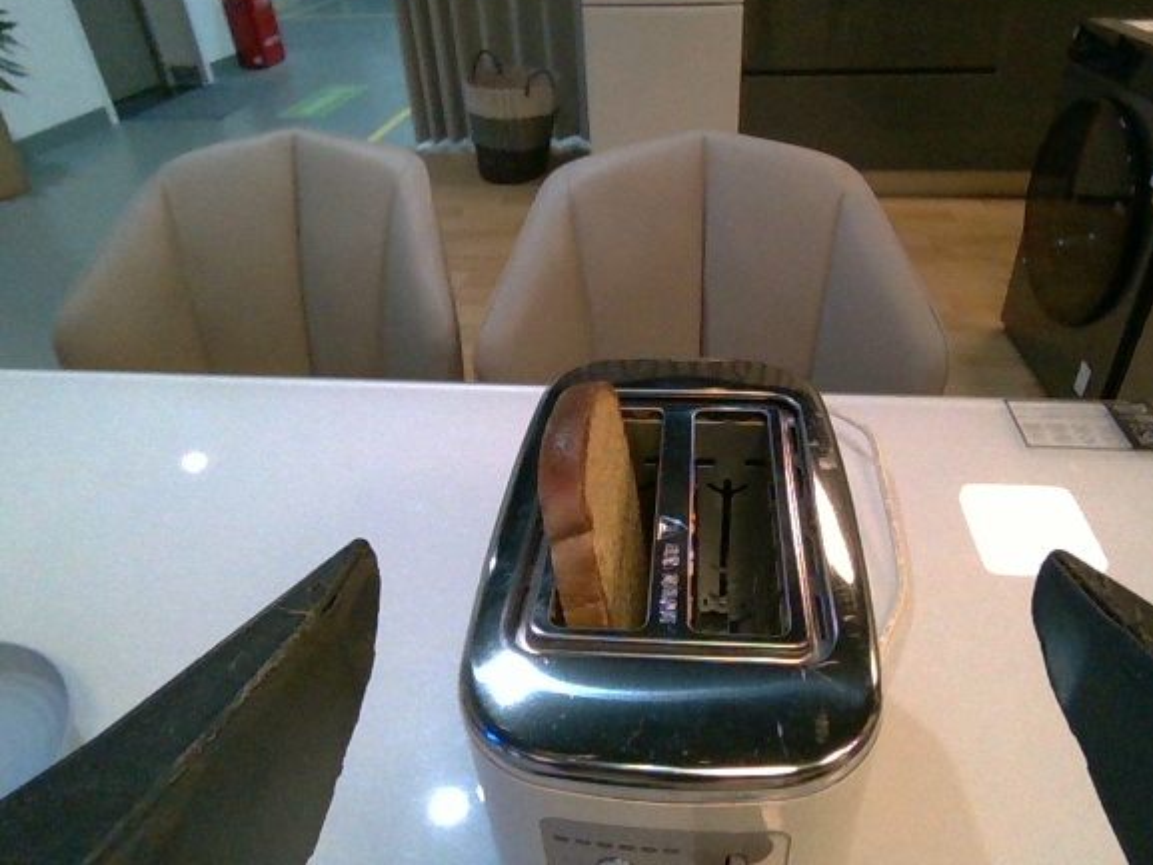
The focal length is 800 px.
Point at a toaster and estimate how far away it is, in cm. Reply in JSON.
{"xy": [704, 736], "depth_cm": 26.3}
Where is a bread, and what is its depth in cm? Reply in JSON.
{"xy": [588, 496], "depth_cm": 30.7}
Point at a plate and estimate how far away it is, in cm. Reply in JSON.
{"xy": [32, 690], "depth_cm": 49.4}
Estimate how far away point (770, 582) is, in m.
0.337
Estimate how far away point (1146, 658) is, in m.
0.080
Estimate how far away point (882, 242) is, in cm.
85.7
